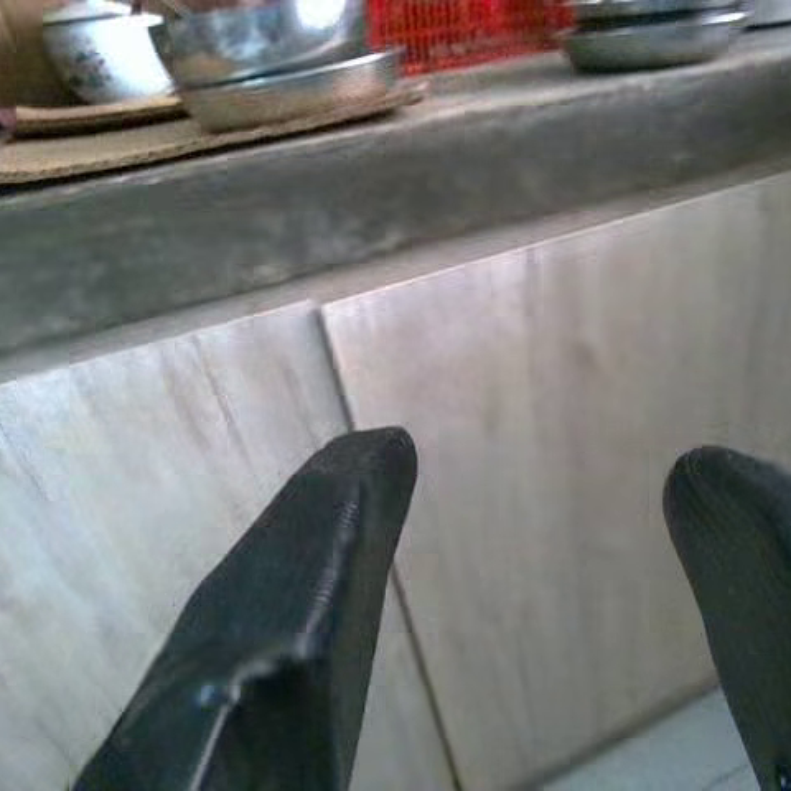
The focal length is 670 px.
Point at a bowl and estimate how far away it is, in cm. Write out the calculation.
Pixel: (215, 48)
Edges: (160, 56), (365, 25)
Apparent size = √((365 − 160)² + (56 − 25)²) = 207 px
True size ≈ 13.1 cm
Depth = focal length × true size / apparent size = 670 × 13.1 / 207 = 42.4 cm
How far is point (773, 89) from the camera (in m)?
0.51
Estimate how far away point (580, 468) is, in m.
0.59
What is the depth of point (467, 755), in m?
0.73
